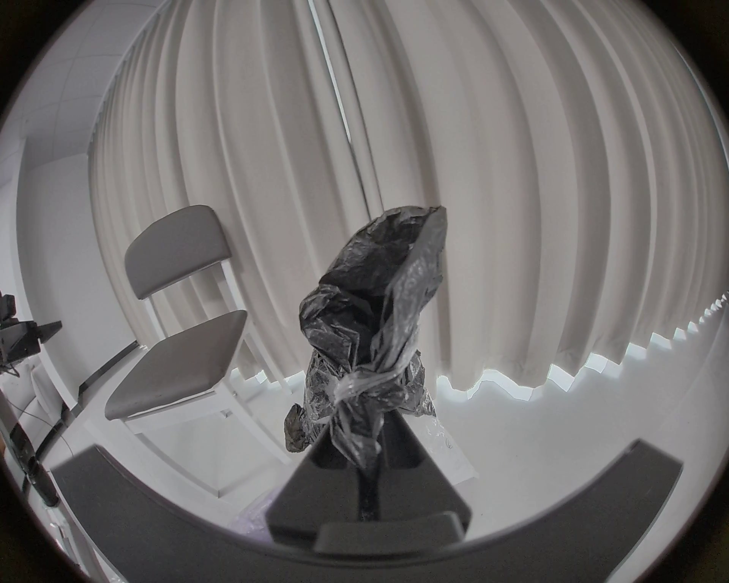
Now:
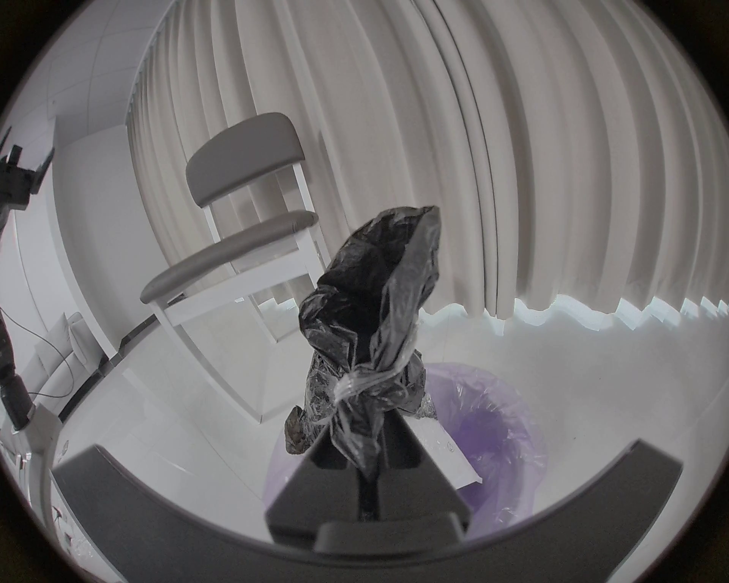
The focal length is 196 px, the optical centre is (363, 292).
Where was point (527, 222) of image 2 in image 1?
[446, 316]
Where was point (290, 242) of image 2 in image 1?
[209, 388]
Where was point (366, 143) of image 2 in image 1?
[289, 241]
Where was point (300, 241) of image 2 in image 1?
[216, 388]
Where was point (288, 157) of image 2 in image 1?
[216, 255]
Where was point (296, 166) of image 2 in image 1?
[224, 263]
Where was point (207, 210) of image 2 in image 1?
[148, 302]
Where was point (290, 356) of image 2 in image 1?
[238, 432]
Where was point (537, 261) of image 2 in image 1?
[457, 351]
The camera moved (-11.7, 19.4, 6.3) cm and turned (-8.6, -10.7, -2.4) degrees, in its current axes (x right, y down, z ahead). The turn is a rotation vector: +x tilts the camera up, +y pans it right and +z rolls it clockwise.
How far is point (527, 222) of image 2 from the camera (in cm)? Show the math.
Match in image 1: (446, 316)
Lens distortion: too large to triangulate
Estimated depth ≈ 42.4 cm
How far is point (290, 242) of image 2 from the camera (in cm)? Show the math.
Match in image 1: (209, 388)
Lens distortion: too large to triangulate
Estimated depth ≈ 28.9 cm
